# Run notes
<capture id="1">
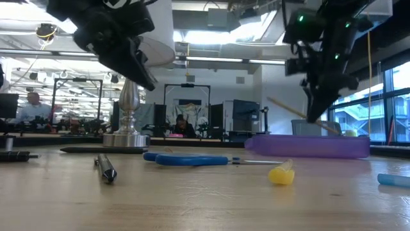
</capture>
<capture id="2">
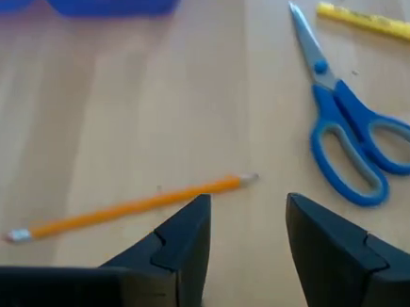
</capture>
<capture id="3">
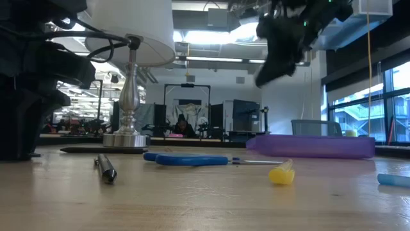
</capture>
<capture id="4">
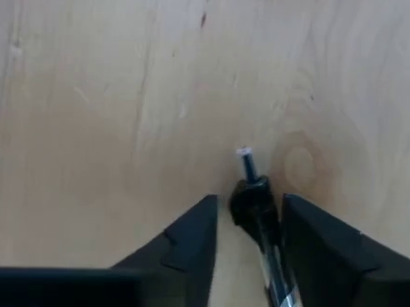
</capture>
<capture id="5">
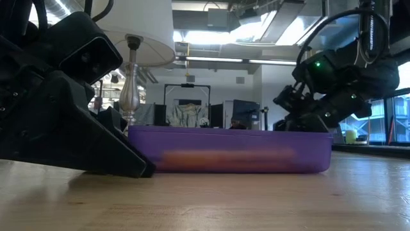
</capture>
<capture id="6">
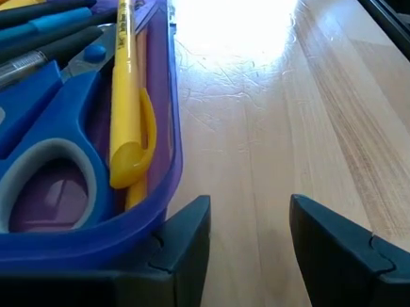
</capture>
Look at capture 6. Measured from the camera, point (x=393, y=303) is 0.050 meters away.
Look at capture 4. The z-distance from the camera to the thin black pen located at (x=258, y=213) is 0.102 meters.
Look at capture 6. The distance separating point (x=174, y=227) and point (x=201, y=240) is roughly 0.012 meters.
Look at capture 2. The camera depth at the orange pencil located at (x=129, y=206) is 0.224 meters.
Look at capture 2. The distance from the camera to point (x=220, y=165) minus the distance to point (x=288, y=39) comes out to -0.041 meters.
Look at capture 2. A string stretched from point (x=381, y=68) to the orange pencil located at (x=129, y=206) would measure 0.231 meters.
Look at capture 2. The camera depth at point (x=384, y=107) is 0.235 meters.
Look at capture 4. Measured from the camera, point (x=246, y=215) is 0.103 meters away.
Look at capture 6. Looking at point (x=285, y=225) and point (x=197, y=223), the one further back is point (x=285, y=225).
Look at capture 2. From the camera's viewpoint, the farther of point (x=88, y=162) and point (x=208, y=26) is point (x=208, y=26).
